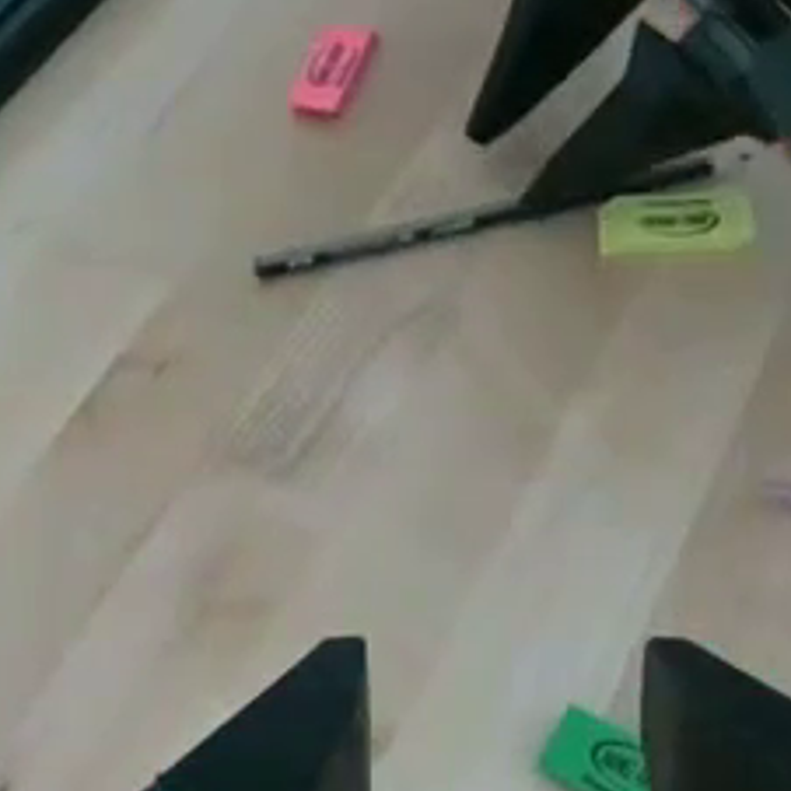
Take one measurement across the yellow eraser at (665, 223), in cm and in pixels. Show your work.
Actual size ≈ 5.0 cm
Endpoints: (600, 226), (754, 220)
Size in the image = √((754 - 600)² + (226 - 220)²) = 154 px
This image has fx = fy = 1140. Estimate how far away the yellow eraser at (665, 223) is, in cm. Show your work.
Depth = focal length · actual size / size in the image = 1140 · 5.0 / 154 = 37.0 cm
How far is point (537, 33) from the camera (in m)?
0.36
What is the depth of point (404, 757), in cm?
29.3
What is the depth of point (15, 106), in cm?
43.3
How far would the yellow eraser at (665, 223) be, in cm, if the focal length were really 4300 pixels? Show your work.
Depth = focal length · actual size / size in the image = 4300 · 5.0 / 154 = 139.6 cm
